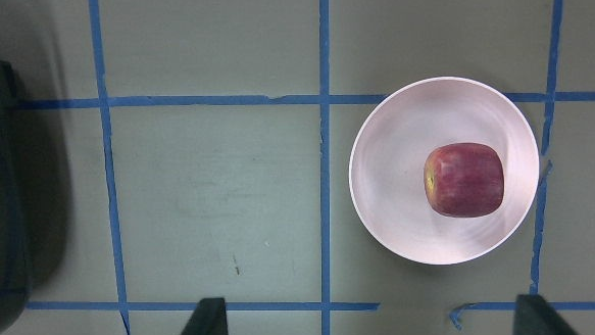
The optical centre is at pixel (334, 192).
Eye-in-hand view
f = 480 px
In metres, how far is the apple from the fingertips along x, y and z, given camera axes x forward, y right, z up? Positive values mean it lies in that axis's positive direction from the fingertips. Answer: (0.287, 0.109, 0.057)
